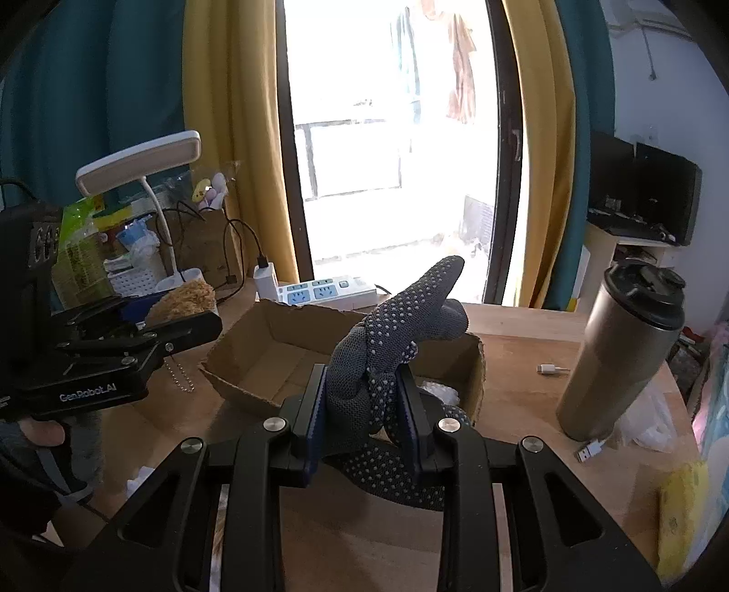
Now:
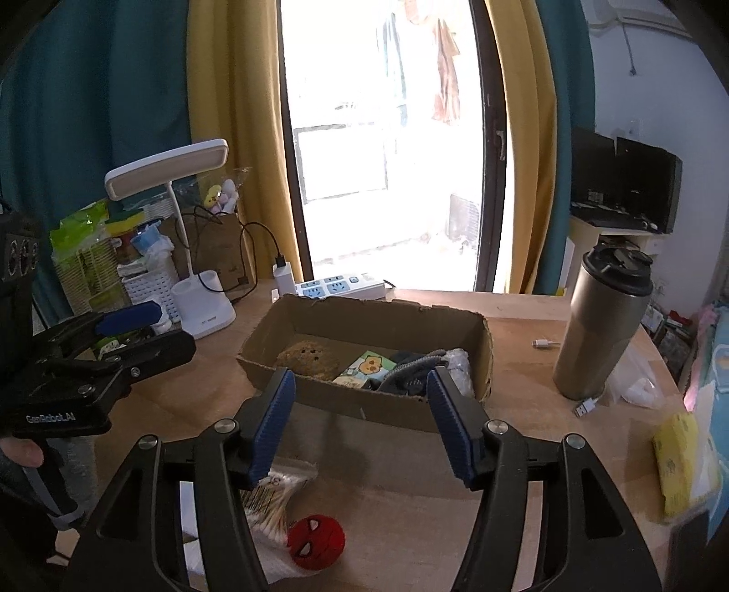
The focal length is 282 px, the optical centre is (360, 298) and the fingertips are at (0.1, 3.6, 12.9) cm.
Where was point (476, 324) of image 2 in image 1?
[471, 346]
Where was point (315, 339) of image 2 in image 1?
[293, 350]
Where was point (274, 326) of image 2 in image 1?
[246, 334]
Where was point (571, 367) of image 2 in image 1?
[579, 401]
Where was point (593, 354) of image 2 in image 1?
[607, 390]
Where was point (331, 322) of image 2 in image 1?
[308, 332]
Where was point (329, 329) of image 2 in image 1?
[307, 340]
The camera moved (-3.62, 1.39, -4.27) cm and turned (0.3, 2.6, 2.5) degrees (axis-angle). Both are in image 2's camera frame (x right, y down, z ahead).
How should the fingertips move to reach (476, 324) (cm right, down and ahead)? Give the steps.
In image 1: (471, 346)
Lens distortion: too large to triangulate
Depth ≈ 30.5 cm
Right of the camera ≈ 13.5 cm
Down from the camera ≈ 3.1 cm
From the fingertips = (right, down, depth) - fingertips = (13.5, 3.1, 30.5) - (0.1, 3.6, 12.9) = (13.4, -0.5, 17.6) cm
If I closed now, would that point be between the fingertips? no
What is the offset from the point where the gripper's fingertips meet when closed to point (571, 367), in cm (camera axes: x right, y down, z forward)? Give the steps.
In image 1: (579, 401)
Lens distortion: too large to triangulate
Depth ≈ 23.6 cm
Right of the camera ≈ 23.0 cm
Down from the camera ≈ 7.6 cm
From the fingertips = (right, down, depth) - fingertips = (23.0, 7.6, 23.6) - (0.1, 3.6, 12.9) = (22.9, 4.0, 10.7) cm
If I closed now, would that point be between the fingertips? no
